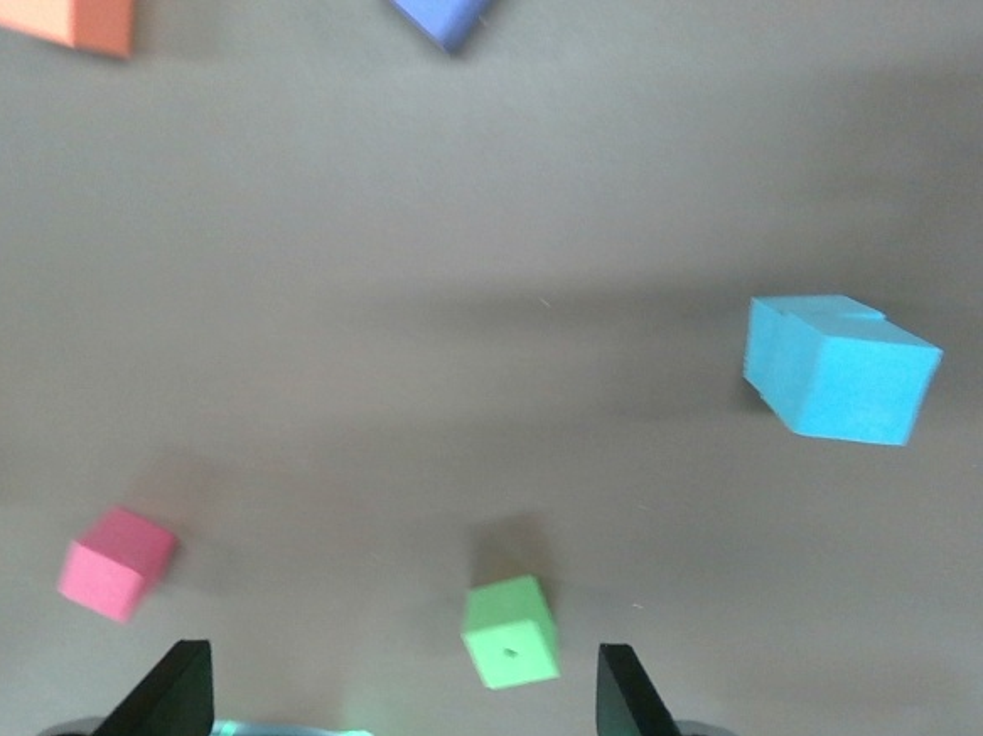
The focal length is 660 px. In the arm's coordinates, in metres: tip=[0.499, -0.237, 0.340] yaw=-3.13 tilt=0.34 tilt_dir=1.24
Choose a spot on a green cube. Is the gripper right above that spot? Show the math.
Green cube: pixel (508, 632)
Spot straight below the gripper: (488, 308)
Gap right in the picture ≈ 0.021 m
Gap up in the picture ≈ -0.243 m
Picture right, in the arm's axes = (cos(yaw), sin(yaw)) = (cos(-3.13), sin(-3.13)) = (-1.000, -0.012)
Picture up, in the arm's axes = (-sin(yaw), cos(yaw)) = (0.012, -1.000)
Move = gap right × picture right + gap up × picture up = 0.021 × (-1.000, -0.012) + (-0.243) × (0.012, -1.000) = (-0.024, 0.243) m
New position = tip + move = (0.499, -0.237) + (-0.024, 0.243) = (0.475, 0.006) m
Distance to move = √((-0.024)² + 0.243²) = 0.244 m
Lined up (within 0.02 m)? 0.244 ≥ 0.02, so no
